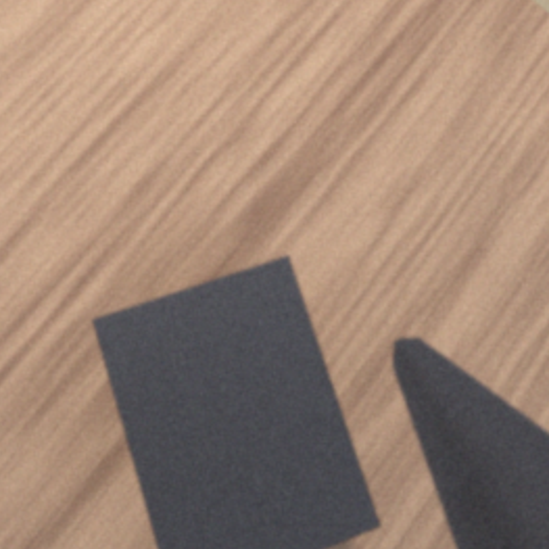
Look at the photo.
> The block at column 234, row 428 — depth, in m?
roughly 0.186 m
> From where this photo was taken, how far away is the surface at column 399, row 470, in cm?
roughly 27.7 cm
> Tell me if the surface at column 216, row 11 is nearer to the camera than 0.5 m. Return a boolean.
true
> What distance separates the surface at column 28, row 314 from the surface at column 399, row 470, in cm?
roughly 15.3 cm
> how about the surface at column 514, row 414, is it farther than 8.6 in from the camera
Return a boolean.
false
